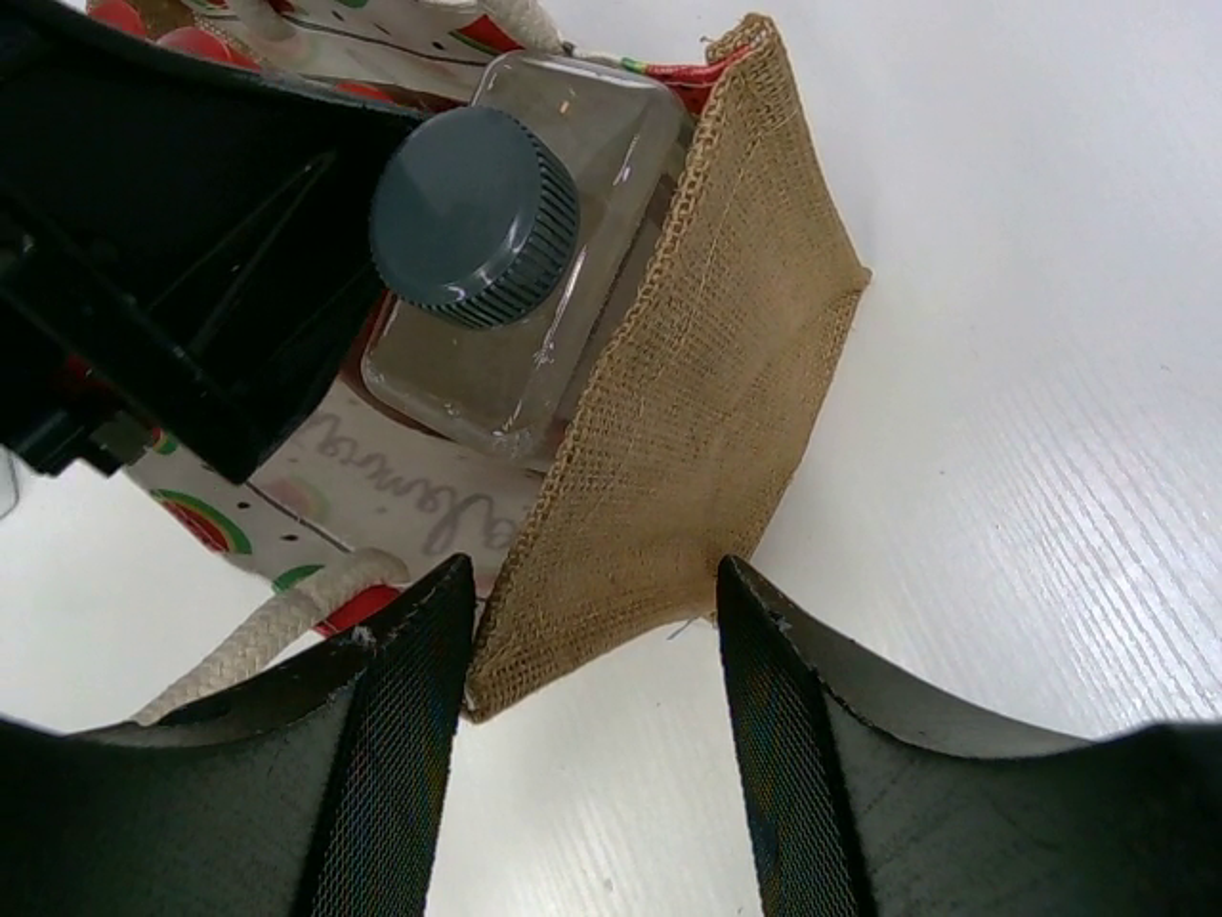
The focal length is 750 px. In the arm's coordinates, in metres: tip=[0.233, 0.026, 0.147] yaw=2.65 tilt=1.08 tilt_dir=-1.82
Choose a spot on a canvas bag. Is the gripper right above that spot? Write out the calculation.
Canvas bag: pixel (684, 444)
Where the gripper would land: (751, 574)
Error right in the image ≈ 0.008 m (measured in the arm's xy plane; from this camera angle, the point appears left of the landing spot)
Error up in the image ≈ 0.030 m
Image right, in the arm's axes = (cos(yaw), sin(yaw)) = (cos(2.65), sin(2.65)) = (-0.882, 0.472)
Image up, in the arm's axes = (-sin(yaw), cos(yaw)) = (-0.472, -0.882)
Move = error right · image right + error up · image up = 0.008 · (-0.882, 0.472) + 0.030 · (-0.472, -0.882) = (-0.021, -0.023) m
Goal = tip + move = (0.233, 0.026) + (-0.021, -0.023) = (0.212, 0.003) m
Distance to move = √((-0.021)² + (-0.023)²) = 0.031 m
Lined up (within 0.02 m)? 0.031 ≥ 0.02, so no
